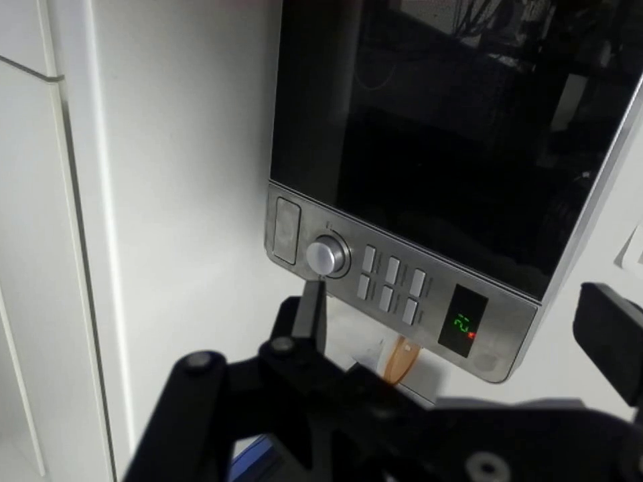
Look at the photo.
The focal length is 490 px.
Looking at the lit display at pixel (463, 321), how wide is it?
Roughly 22 millimetres.

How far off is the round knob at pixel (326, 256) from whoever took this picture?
That's 371 millimetres.

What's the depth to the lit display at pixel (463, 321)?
It's about 327 millimetres away.

